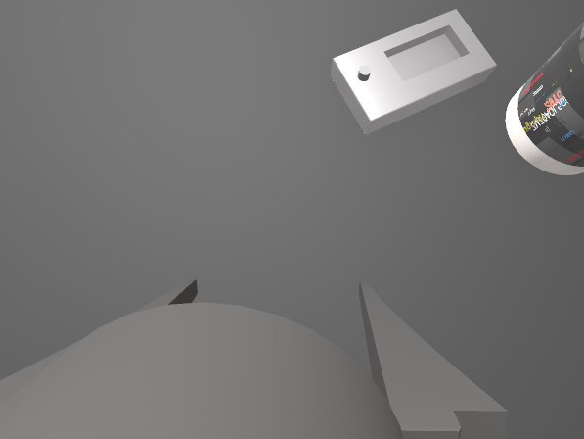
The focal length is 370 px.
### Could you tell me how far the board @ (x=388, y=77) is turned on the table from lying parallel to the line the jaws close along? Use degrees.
About 28°.

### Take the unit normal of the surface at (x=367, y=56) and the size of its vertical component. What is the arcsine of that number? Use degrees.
About 90°.

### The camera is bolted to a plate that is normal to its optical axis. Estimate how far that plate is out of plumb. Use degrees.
About 75°.

